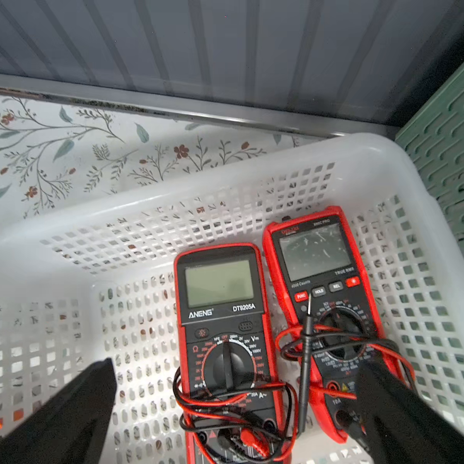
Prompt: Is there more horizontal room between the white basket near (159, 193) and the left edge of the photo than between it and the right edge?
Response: No

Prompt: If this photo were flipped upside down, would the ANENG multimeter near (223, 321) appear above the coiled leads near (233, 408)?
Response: No

